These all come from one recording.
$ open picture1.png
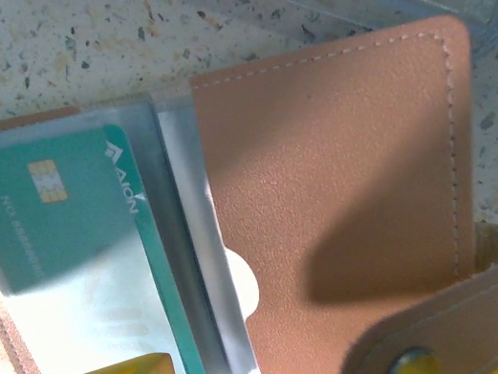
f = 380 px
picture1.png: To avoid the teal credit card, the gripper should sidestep right.
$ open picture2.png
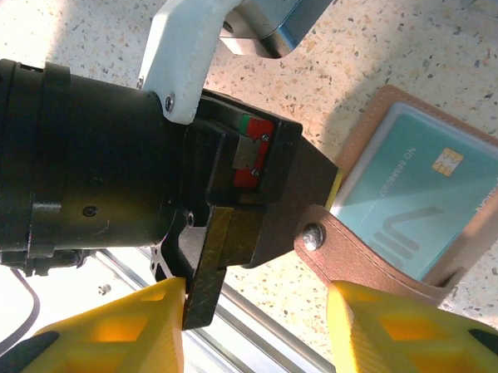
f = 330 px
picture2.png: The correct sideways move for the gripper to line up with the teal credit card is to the right.
